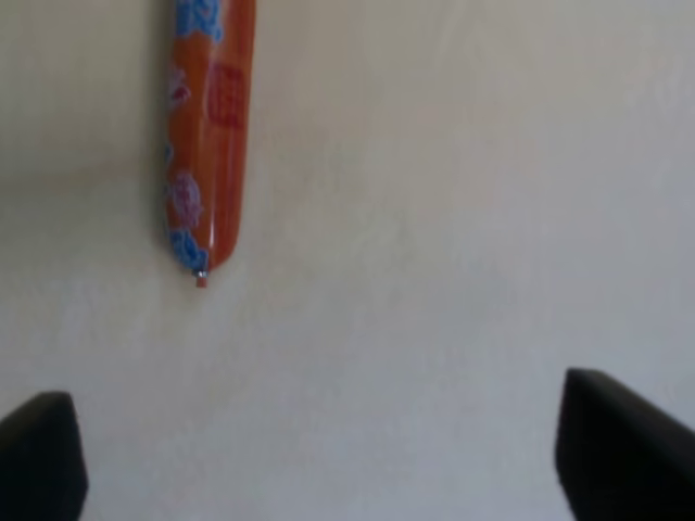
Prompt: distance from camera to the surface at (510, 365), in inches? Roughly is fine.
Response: approx. 12 inches

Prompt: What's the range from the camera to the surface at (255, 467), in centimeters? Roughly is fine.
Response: approx. 28 centimeters

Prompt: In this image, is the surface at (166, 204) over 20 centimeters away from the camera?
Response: yes

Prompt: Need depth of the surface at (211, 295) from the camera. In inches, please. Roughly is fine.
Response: approx. 11 inches

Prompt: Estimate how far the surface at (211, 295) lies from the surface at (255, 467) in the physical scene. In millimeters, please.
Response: approx. 75 millimeters

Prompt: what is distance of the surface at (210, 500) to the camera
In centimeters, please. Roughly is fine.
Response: approx. 28 centimeters

